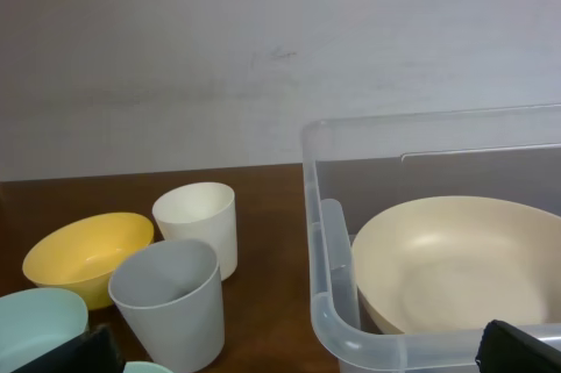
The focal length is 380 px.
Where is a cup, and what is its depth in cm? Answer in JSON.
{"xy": [194, 209], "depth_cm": 37.8}
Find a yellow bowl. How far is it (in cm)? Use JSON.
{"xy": [73, 259], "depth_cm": 40.0}
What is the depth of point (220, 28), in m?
0.536
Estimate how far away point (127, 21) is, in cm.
53.8
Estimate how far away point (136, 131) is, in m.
0.618
